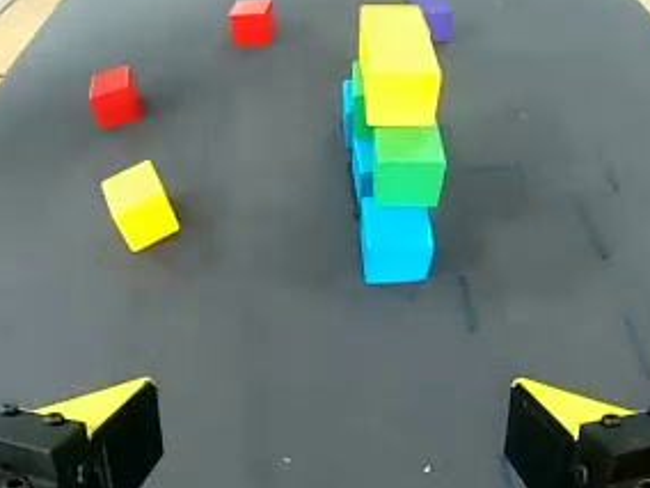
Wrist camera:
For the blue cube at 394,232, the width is 3cm.
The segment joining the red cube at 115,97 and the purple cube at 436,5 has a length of 25cm.
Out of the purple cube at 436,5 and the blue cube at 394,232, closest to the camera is the blue cube.
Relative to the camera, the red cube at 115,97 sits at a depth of 30cm.
